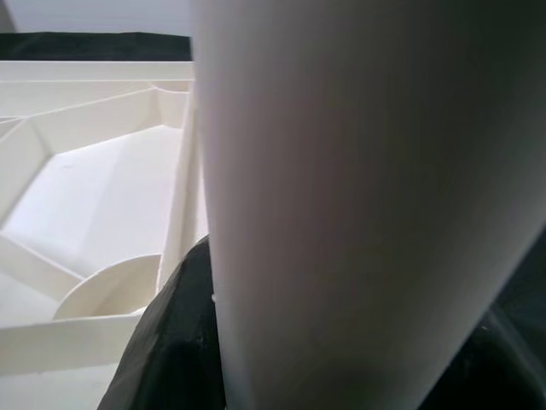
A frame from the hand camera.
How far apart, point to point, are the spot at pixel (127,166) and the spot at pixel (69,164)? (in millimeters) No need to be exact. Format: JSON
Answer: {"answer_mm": 43}
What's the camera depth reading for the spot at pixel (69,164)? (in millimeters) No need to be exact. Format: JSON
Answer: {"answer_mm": 252}
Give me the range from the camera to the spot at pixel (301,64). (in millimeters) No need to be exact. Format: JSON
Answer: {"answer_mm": 44}
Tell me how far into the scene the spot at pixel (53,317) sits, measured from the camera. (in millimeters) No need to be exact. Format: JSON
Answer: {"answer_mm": 128}
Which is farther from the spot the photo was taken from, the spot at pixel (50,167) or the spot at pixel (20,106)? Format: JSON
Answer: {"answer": "spot at pixel (20,106)"}
